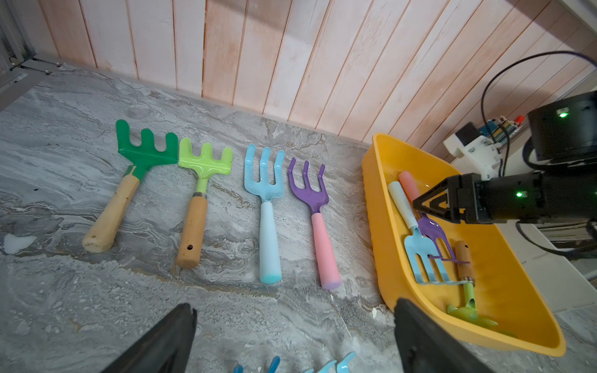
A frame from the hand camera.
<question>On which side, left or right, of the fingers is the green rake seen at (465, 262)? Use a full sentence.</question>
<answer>Horizontally, the green rake seen at (465, 262) is offset from the gripper to the right.</answer>
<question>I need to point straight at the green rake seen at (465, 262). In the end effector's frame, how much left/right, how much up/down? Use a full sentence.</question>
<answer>The in-plane displacement from the gripper axis to the green rake seen at (465, 262) amounts to 29 cm to the right and 17 cm down.</answer>
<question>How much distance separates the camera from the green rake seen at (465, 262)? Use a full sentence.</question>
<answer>The green rake seen at (465, 262) is at a depth of 35 cm.</answer>
